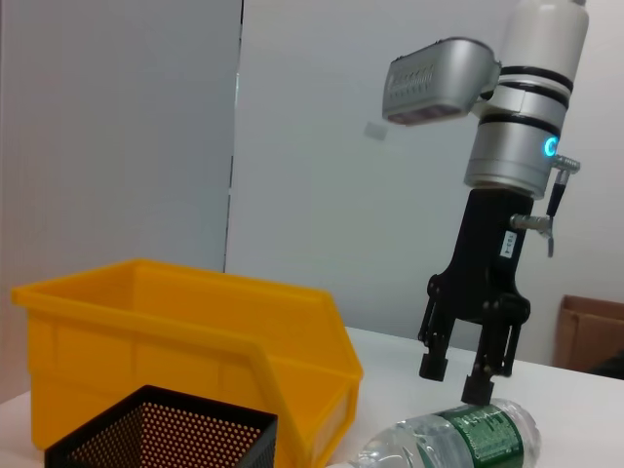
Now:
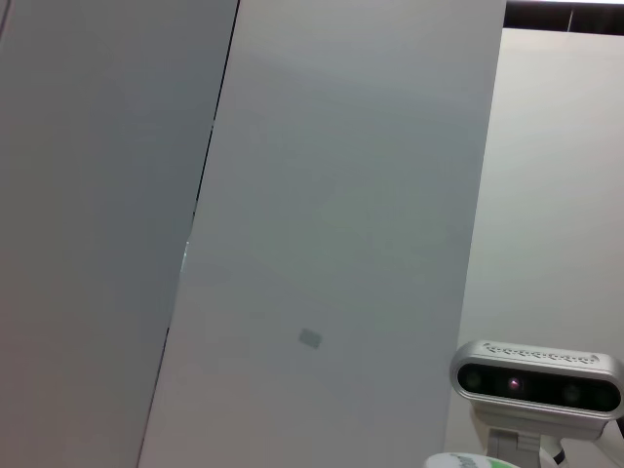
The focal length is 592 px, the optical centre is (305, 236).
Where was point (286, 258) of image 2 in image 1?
[344, 48]
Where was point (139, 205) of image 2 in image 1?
[185, 0]
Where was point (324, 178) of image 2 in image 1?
out of view
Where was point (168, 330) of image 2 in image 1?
[234, 135]
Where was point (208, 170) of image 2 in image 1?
out of view
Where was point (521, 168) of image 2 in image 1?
out of view
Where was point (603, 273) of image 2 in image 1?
out of view
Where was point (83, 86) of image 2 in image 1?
out of view
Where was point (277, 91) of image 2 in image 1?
out of view
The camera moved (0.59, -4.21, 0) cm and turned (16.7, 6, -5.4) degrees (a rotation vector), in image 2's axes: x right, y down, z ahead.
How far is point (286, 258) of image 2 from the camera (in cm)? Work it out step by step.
In image 1: (344, 48)
Lens distortion: small
Without the rotation = (344, 48) rotated by (-16.7, -6, 5.4) degrees = (290, 228)
Disparity in y = 228 - 258 = -30 px
Pixels from centre = 228 - 236 = -8 px
Depth = (focal length · move down - pixels from centre · move ahead) / disparity = (592 · (-4.21) - (-8) · 0) / (-30) = (-2492.32 - 0) / (-30) = -2492.32 / (-30) = 83.1 cm
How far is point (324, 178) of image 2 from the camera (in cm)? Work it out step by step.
In image 1: out of view, so can't triangulate
Depth ≈ 86.0 cm
